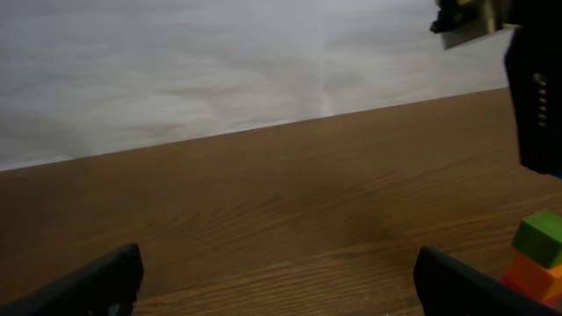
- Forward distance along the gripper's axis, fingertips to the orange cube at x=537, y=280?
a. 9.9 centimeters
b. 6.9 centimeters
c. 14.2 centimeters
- a
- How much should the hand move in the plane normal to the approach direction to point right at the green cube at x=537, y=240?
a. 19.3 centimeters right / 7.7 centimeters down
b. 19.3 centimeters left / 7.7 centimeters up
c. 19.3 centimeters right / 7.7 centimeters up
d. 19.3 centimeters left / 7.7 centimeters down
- a
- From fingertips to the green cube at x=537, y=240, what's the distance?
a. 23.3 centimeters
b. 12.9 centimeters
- a
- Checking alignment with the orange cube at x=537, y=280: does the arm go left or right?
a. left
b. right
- b
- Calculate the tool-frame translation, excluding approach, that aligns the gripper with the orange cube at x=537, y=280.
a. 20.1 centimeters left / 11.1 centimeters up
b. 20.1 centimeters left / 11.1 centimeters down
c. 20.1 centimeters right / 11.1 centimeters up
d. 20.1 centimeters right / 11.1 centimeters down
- d
